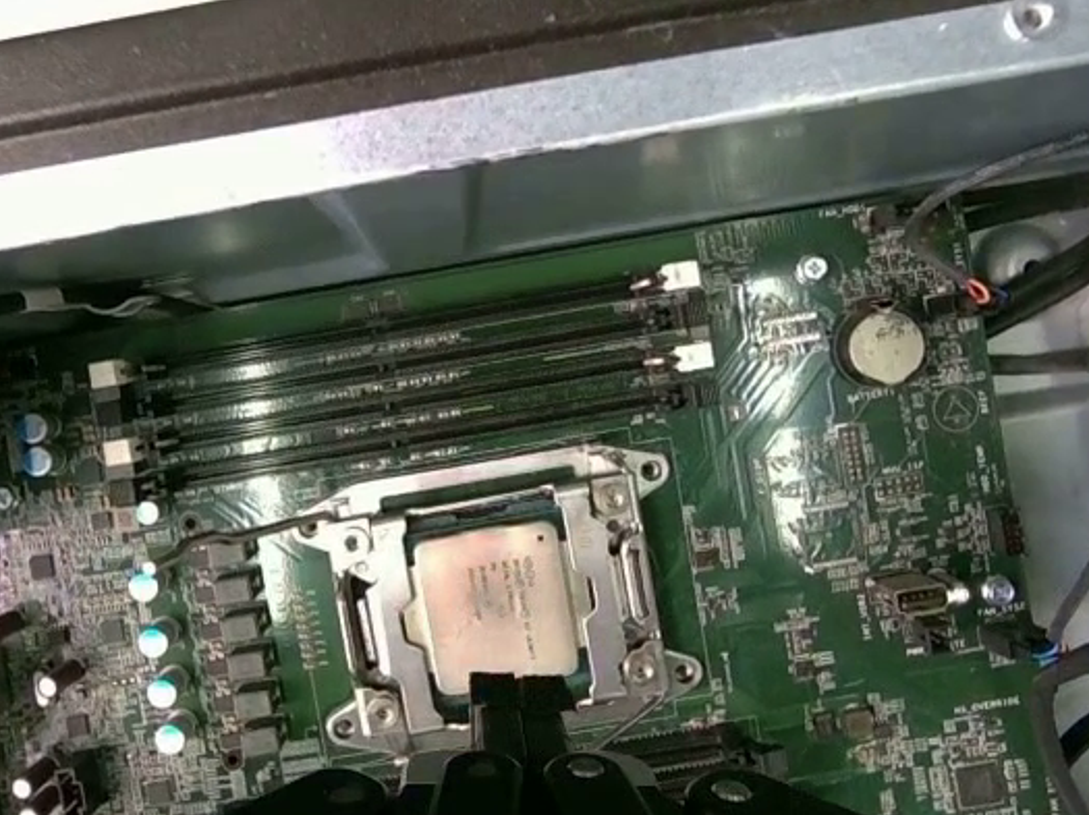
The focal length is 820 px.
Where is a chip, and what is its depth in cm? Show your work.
Pixel: (980, 782)
Edge pixels: (955, 790), (1004, 782)
Apparent span = √((1004 - 955)² + (790 - 782)²) = 50 px
Physical span ≈ 1.3 cm
Depth = focal length · physical span / apparent span = 820 · 1.3 / 50 = 21.3 cm
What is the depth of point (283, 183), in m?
0.075
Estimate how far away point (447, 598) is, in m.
0.215
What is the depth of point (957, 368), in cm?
22.1
